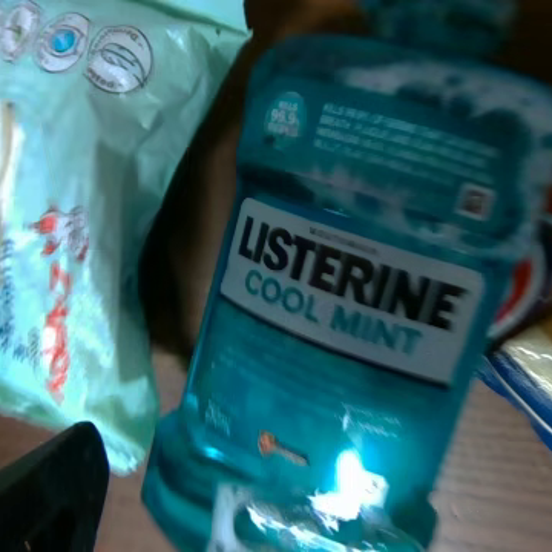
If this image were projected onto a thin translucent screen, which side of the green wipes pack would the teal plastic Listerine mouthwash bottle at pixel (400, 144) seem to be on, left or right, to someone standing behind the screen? left
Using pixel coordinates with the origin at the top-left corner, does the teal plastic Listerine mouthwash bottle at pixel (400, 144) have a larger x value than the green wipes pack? yes
